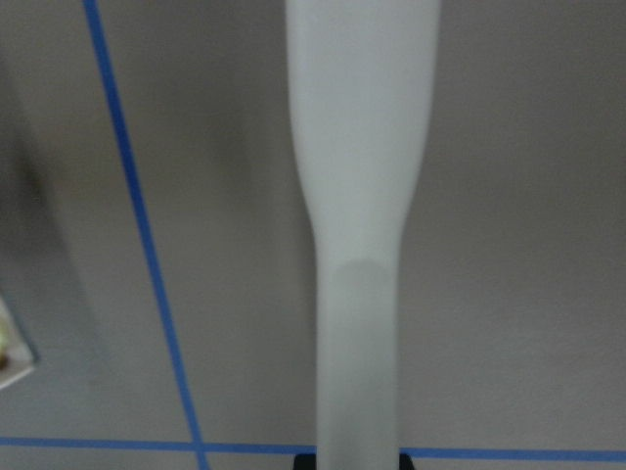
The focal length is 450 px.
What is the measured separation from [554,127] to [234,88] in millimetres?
200

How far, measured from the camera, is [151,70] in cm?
30.0

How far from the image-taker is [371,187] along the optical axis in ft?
0.385

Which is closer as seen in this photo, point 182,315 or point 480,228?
point 480,228

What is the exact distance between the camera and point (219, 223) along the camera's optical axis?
32.9 centimetres

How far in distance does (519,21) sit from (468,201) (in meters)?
0.108

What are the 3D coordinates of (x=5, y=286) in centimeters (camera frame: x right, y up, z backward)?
(-26.2, -4.5, -38.3)

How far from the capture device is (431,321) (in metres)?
0.329

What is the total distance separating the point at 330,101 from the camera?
116 millimetres

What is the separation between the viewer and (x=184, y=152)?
0.314 meters

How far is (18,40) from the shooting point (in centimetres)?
30.8

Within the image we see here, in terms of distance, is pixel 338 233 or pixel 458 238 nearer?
pixel 338 233

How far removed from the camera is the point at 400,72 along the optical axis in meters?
0.115

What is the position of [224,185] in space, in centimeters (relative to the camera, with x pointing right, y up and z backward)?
(-6.3, 3.4, -31.8)

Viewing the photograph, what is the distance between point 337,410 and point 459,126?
0.213 m

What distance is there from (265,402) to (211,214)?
166 millimetres

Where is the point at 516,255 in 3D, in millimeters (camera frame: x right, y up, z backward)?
(135, -14, -302)

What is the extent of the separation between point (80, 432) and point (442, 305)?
35.7 cm

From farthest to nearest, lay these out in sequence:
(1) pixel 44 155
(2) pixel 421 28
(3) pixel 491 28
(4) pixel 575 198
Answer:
(1) pixel 44 155 → (4) pixel 575 198 → (3) pixel 491 28 → (2) pixel 421 28

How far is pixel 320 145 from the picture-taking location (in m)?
0.119

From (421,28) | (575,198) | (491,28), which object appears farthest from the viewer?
(575,198)

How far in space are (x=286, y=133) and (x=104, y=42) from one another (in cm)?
13.5
